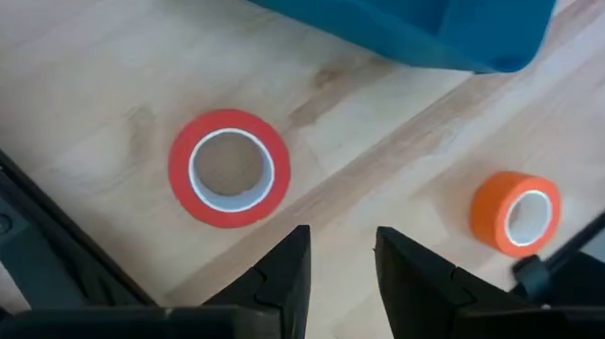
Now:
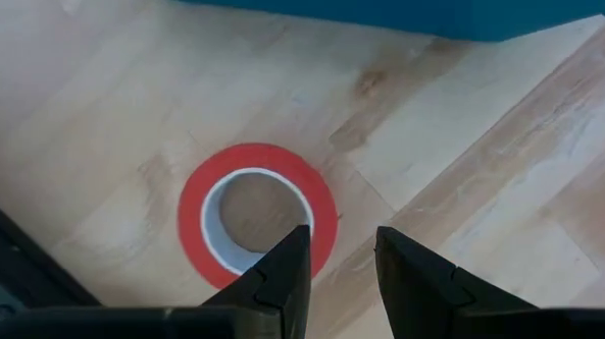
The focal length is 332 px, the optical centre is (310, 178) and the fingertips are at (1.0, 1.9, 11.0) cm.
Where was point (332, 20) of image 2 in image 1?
[303, 23]
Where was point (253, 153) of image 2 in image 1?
[236, 117]
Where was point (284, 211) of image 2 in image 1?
[247, 165]
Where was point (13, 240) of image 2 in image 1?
out of view
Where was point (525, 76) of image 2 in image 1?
[428, 95]
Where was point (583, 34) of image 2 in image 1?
[461, 75]
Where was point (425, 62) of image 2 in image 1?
[365, 71]
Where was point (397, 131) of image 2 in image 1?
[338, 118]
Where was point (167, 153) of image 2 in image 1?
[153, 105]
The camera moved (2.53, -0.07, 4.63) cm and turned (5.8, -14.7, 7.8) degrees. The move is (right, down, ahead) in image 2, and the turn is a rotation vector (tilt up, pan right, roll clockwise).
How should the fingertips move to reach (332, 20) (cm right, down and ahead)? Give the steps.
Match in image 1: (303, 23)
Lens distortion: small
Without the rotation = (303, 23) rotated by (-5.8, 14.7, -7.8) degrees = (369, 56)
Shift in x = 369 − 332 = 37 px
Pixels from centre = 369 − 310 = 59 px
Depth = (focal length × move right − pixels from centre × move ahead) / shift = (332 × 2.53 − 59 × 4.63) / 37 = (839.96 − 273.17) / 37 = 566.79 / 37 = 15.3 cm
Right of the camera = (x − centre x) × depth / focal length = (332 − 310) × 15.3 / 332 = 1.0 cm
Down from the camera = (y − centre y) × depth / focal length = (20 − 178) × 15.3 / 332 = -7.3 cm
Offset = (right, down, depth) − fingertips = (1.0, -7.3, 15.3) − (1.0, 1.9, 11.0) = (0.0, -9.2, 4.3) cm
Between the fingers? no
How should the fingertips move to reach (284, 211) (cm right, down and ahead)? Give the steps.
Match in image 1: (247, 165)
Lens distortion: small
Without the rotation = (247, 165) rotated by (-5.8, 14.7, -7.8) degrees = (334, 201)
Shift in x = 334 − 284 = 50 px
Pixels from centre = 334 − 310 = 24 px
Depth = (focal length × move right − pixels from centre × move ahead) / shift = (332 × 2.53 − 24 × 4.63) / 50 = (839.96 − 111.12) / 50 = 728.84 / 50 = 14.6 cm
Right of the camera = (x − centre x) × depth / focal length = (284 − 310) × 14.6 / 332 = -1.1 cm
Down from the camera = (y − centre y) × depth / focal length = (211 − 178) × 14.6 / 332 = 1.5 cm
Offset = (right, down, depth) − fingertips = (-1.1, 1.5, 14.6) − (1.0, 1.9, 11.0) = (-2.1, -0.4, 3.6) cm
Between the fingers? no
